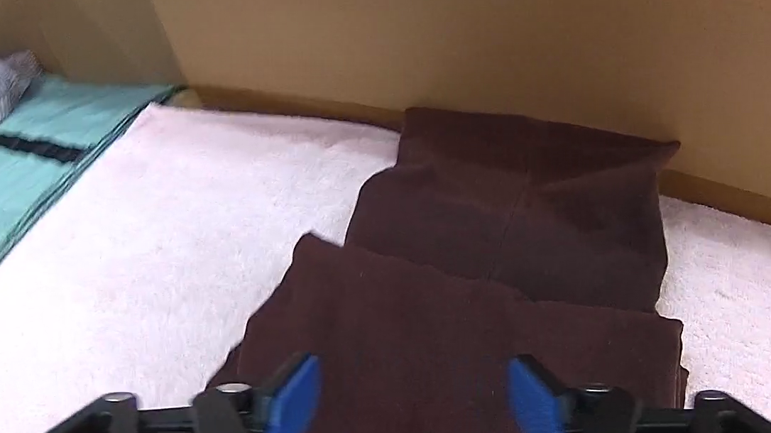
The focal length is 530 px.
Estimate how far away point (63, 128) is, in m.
0.399
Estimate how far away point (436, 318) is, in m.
0.251
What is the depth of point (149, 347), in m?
0.261
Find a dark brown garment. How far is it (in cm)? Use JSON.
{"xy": [547, 209], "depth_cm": 30.2}
